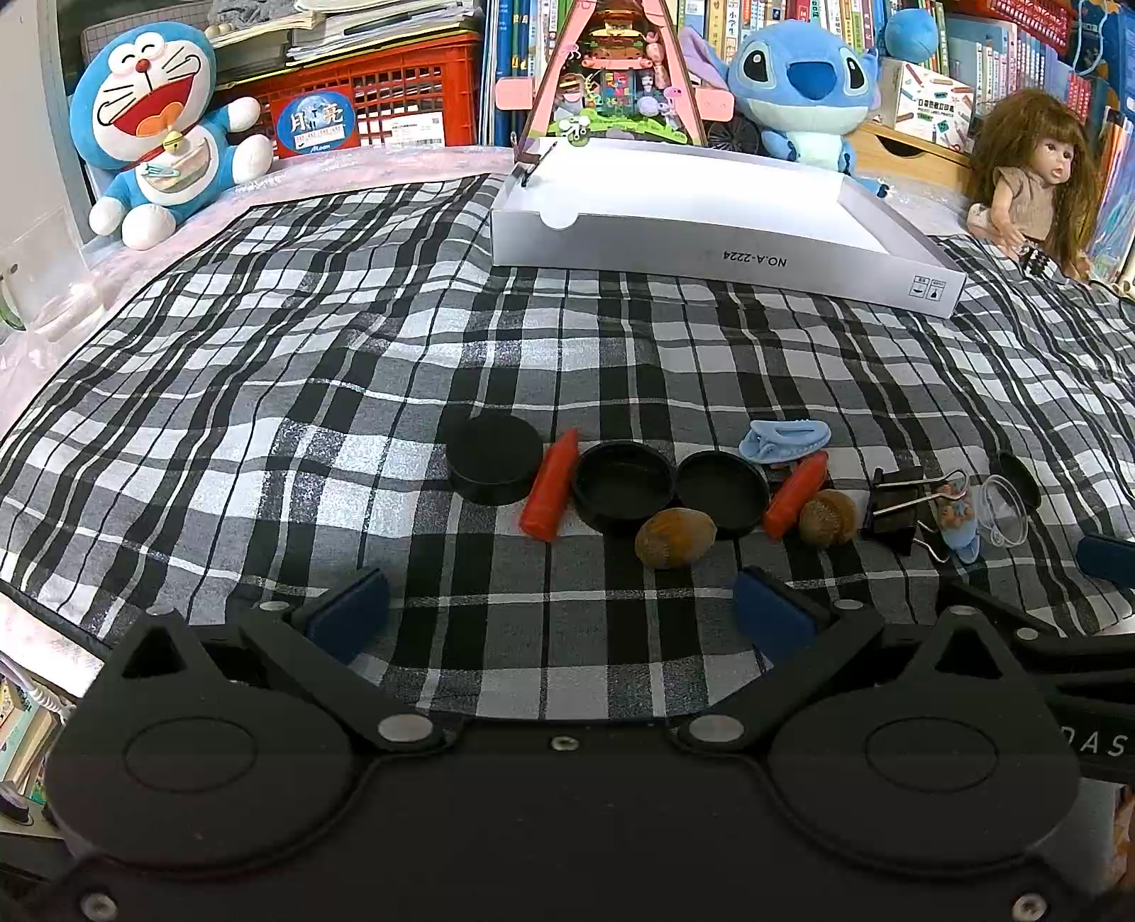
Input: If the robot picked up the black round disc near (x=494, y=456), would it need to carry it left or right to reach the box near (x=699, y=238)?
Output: right
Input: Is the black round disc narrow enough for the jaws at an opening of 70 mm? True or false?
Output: true
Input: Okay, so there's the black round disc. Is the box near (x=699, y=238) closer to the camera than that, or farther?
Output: farther
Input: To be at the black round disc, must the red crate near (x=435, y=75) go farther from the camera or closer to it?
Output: closer
